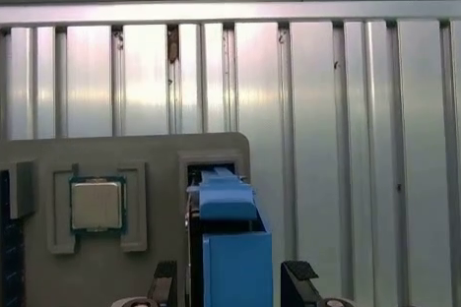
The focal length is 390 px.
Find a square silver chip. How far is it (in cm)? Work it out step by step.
Pixel: (96, 199)
Opposite edges: (71, 205), (121, 205)
Apparent size = 121 − 71 = 50 px
Actual size ≈ 3.3 cm
Distance = focal length × actual size / apparent size = 390 × 3.3 / 50 = 25.7 cm
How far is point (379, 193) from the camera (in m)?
0.279
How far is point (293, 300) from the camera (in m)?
0.129
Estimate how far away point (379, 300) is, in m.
0.276
